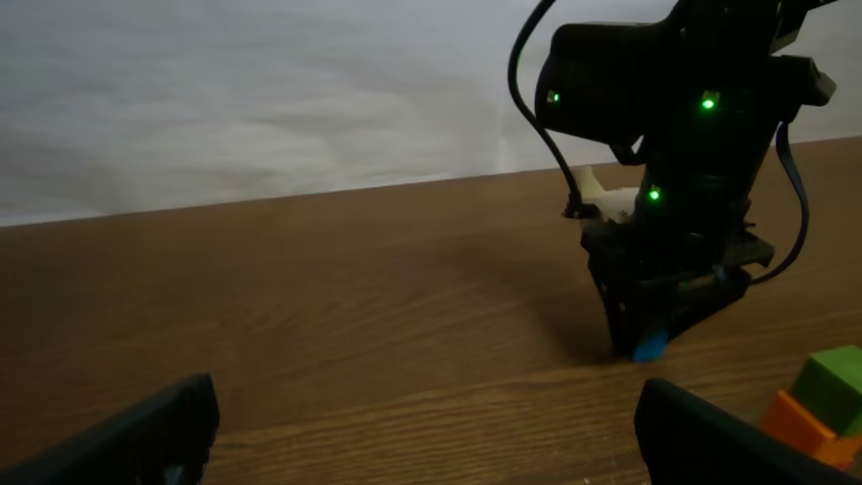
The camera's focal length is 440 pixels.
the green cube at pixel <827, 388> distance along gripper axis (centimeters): 9.9
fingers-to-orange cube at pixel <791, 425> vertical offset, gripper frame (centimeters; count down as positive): 11.2
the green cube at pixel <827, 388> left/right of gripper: right
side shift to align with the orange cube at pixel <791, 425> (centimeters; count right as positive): 18.8
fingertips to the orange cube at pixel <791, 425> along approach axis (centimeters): 10.2
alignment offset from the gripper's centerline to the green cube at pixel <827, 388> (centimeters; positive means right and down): 19.1, 8.3
